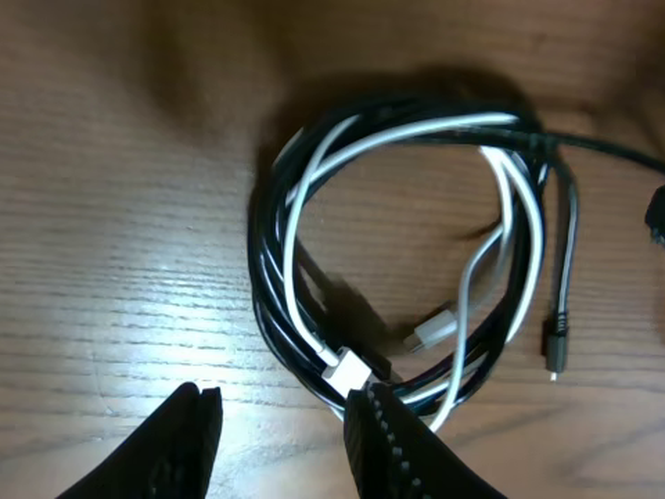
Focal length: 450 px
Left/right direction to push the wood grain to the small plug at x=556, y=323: right.
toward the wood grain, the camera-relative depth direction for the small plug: closer
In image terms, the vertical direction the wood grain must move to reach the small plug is down.
